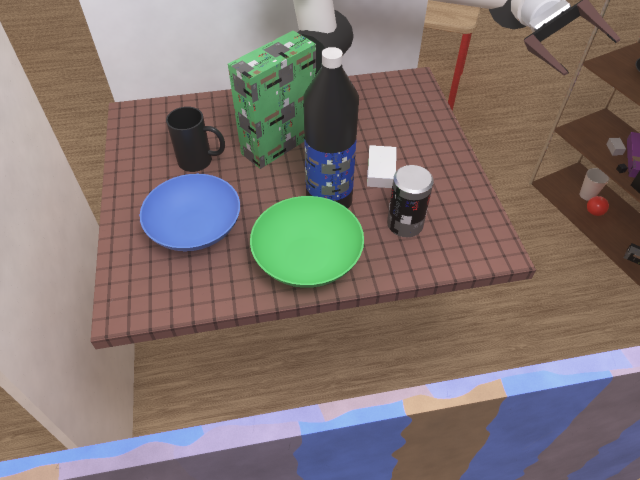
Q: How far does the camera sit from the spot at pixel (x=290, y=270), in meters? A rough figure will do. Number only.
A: 0.94
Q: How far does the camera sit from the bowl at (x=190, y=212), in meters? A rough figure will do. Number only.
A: 1.03
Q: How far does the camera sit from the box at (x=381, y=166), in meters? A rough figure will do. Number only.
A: 1.07
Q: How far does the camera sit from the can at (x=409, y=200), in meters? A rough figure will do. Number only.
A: 0.92
